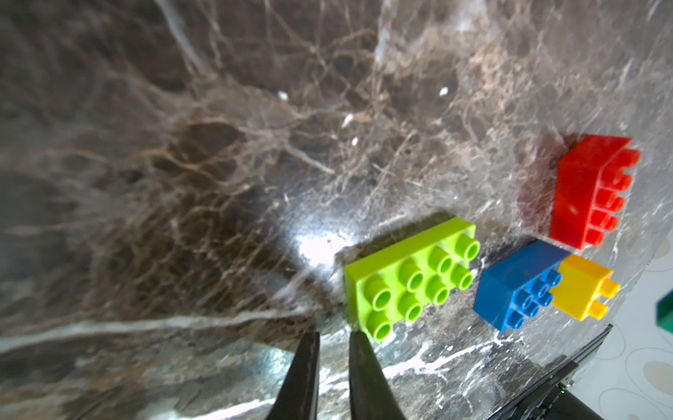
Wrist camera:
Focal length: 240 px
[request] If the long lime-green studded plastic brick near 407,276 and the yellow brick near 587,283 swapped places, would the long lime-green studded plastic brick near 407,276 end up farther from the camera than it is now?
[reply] yes
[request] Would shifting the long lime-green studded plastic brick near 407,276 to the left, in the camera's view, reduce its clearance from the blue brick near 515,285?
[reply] no
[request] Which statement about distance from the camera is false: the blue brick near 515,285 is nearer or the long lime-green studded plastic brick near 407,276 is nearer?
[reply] the blue brick is nearer
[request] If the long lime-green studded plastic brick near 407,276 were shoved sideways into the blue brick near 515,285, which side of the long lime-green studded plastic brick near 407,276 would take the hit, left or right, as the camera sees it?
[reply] right
